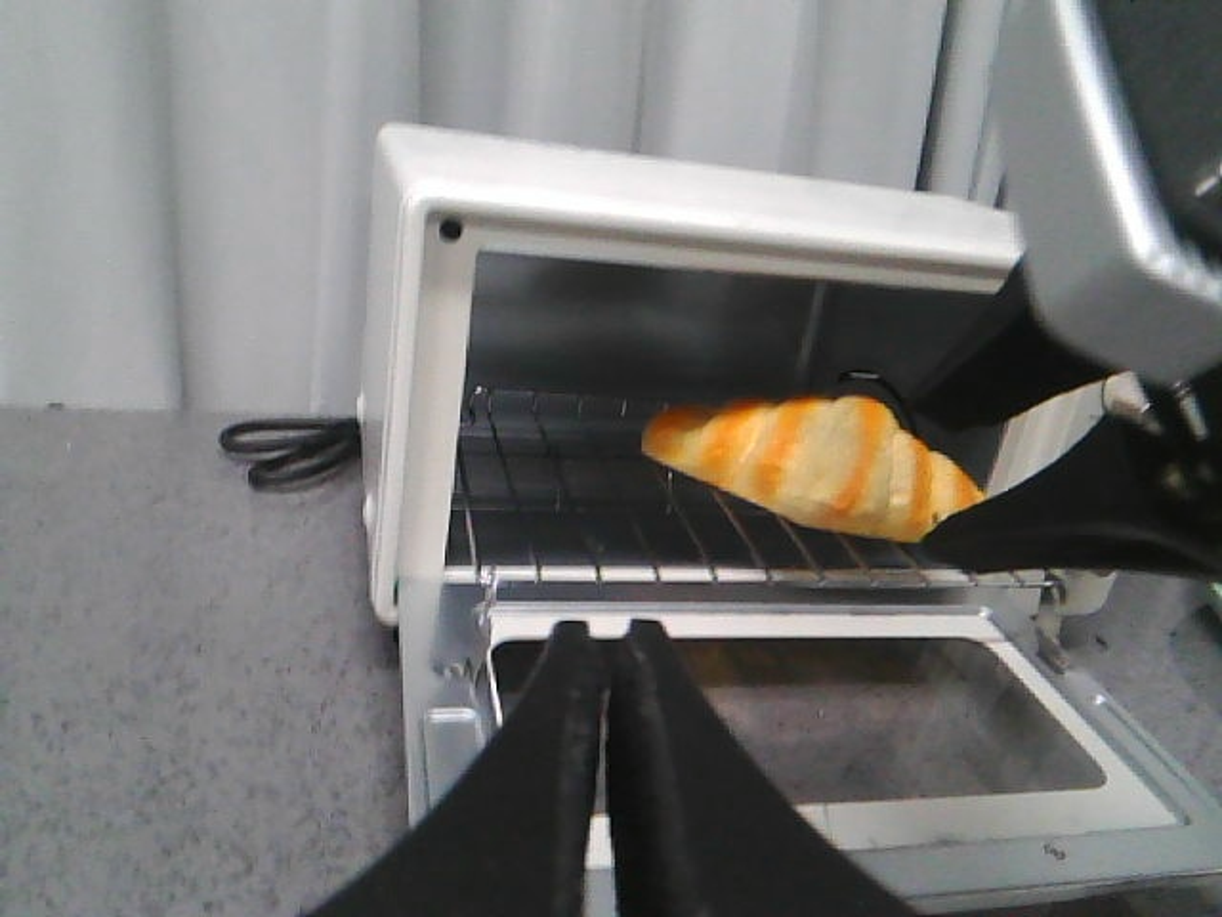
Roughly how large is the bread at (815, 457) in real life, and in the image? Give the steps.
True size ~ 14.7 cm
Endpoints: (646, 428), (974, 486)
Size in the image = sqrt((974 - 646)**2 + (486 - 428)**2) = 333 px
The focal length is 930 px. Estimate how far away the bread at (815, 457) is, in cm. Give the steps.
Depth = focal length * true size / size in the image = 930 * 14.7 / 333 = 41.1 cm
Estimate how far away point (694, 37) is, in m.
0.568
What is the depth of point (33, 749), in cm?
34.2
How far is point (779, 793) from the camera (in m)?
0.071
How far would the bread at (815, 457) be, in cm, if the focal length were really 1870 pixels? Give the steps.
Depth = focal length * true size / size in the image = 1870 * 14.7 / 333 = 82.5 cm
